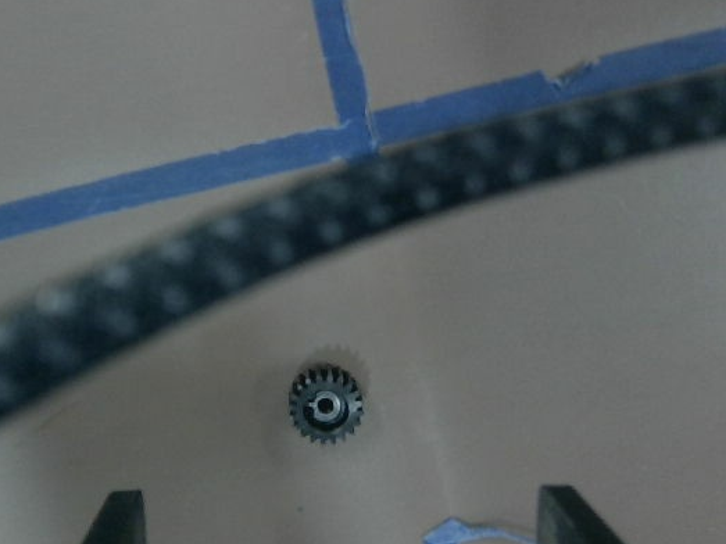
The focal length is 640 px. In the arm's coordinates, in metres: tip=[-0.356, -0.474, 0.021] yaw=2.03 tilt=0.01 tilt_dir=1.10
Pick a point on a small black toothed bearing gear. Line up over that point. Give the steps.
Small black toothed bearing gear: at (325, 393)
Going straight down, the gripper lands at: (327, 443)
Error right in the image ≈ -0.001 m
Error up in the image ≈ 0.018 m
Image right, in the arm's axes = (cos(yaw), sin(yaw)) = (cos(2.03), sin(2.03)) = (-0.443, 0.896)
Image up, in the arm's axes = (-sin(yaw), cos(yaw)) = (-0.896, -0.443)
Move = error right × image right + error up × image up = -0.001 × (-0.443, 0.896) + 0.018 × (-0.896, -0.443) = (-0.016, -0.009) m
Goal = tip + move = (-0.356, -0.474) + (-0.016, -0.009) = (-0.372, -0.483) m
Distance to move = √((-0.016)² + (-0.009)²) = 0.018 m
Lined up before moving (within 0.02 m)? 0.018 < 0.02, so yes
